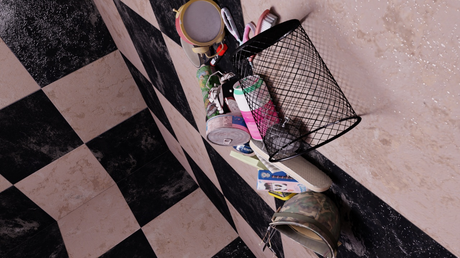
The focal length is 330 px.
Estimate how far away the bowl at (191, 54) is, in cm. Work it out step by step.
Opposite edges: (180, 38), (206, 62)
Real span across the line of sight ≈ 11.3 cm
Span in pixels = √((206 − 180)² + (62 − 38)²) = 35 px
Depth = focal length × real span ÷ span in pixels = 330 × 11.3 ÷ 35 = 106.5 cm
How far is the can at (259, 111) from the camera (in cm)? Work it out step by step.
Opposite edges: (236, 82), (262, 140)
Real span across the line of sight ≈ 17.1 cm
Span in pixels = √((262 − 236)² + (140 − 82)²) = 64 px
Depth = focal length × real span ÷ span in pixels = 330 × 17.1 ÷ 64 = 88.2 cm
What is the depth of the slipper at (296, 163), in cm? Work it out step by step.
Opposite edges: (252, 139), (328, 189)
Real span across the line of sight ≈ 24.9 cm
Span in pixels = √((328 − 252)² + (189 − 139)²) = 91 px
Depth = focal length × real span ÷ span in pixels = 330 × 24.9 ÷ 91 = 90.3 cm
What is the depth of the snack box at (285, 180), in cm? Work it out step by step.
Opposite edges: (256, 185), (309, 190)
Real span across the line of sight ≈ 15.3 cm
Span in pixels = √((309 − 256)² + (190 − 185)²) = 53 px
Depth = focal length × real span ÷ span in pixels = 330 × 15.3 ÷ 53 = 95.3 cm
